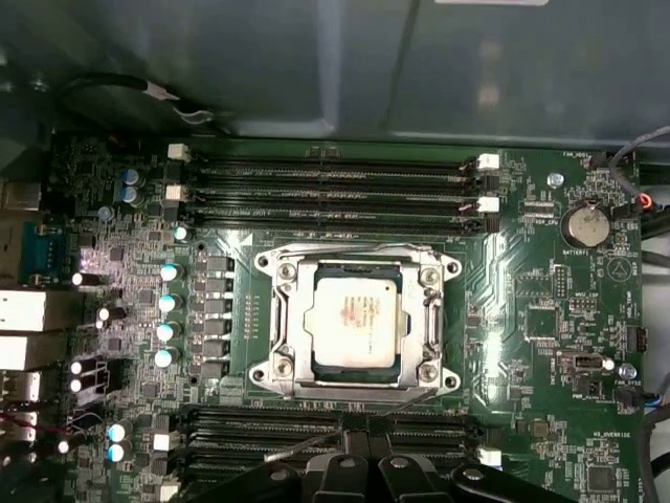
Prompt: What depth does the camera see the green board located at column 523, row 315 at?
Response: approx. 20.5 cm

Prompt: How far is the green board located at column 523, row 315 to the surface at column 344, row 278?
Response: approx. 9.1 cm

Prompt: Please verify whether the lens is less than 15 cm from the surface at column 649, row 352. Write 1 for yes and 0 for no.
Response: 0

